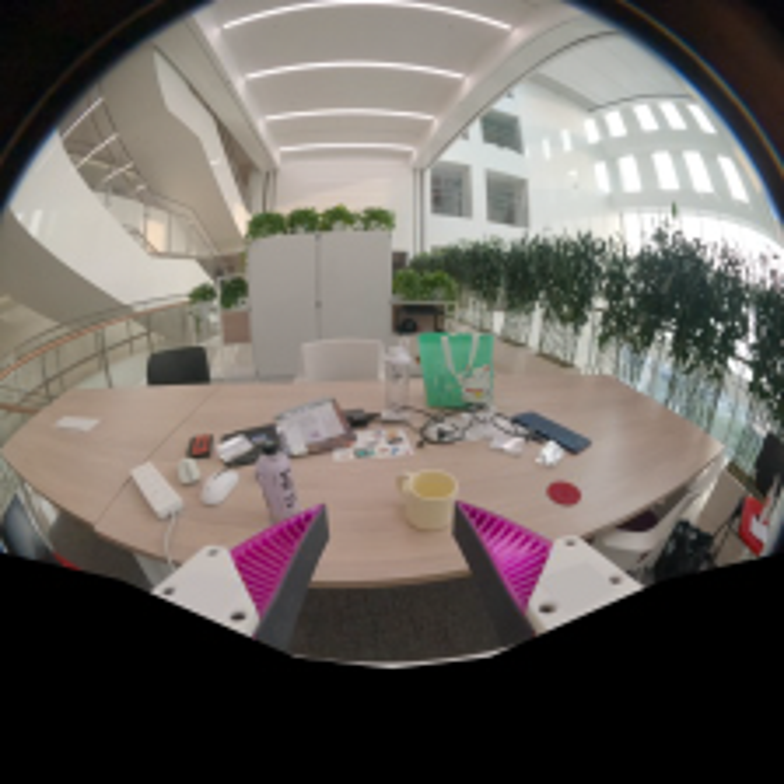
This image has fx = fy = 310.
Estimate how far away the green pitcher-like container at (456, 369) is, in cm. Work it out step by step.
Physical span ≈ 23.4 cm
Edge pixels: (425, 371), (491, 371)
Span in the image = 491 - 425 = 66 px
Distance from the camera = focal length · physical span / span in the image = 310 · 23.4 / 66 = 109.9 cm
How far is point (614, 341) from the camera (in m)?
2.411
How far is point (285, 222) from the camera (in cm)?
284.2
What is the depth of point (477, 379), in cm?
103.9
